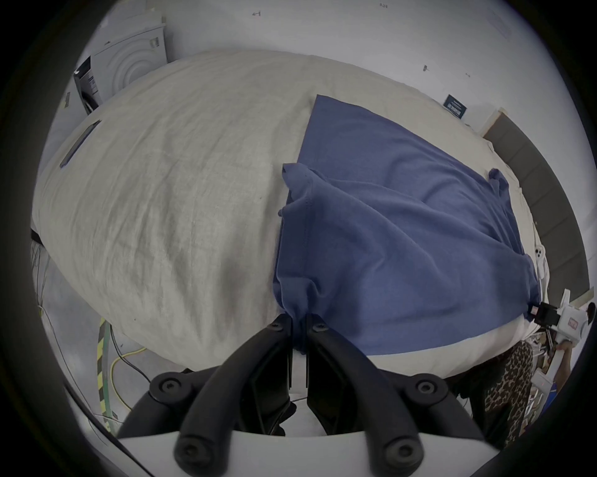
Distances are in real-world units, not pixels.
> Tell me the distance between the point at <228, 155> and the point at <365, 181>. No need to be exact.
6 in
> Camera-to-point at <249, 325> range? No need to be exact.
4 in
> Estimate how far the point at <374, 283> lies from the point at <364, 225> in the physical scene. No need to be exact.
2 in
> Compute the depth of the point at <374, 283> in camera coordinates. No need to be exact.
5 in
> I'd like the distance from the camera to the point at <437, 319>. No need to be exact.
5 in
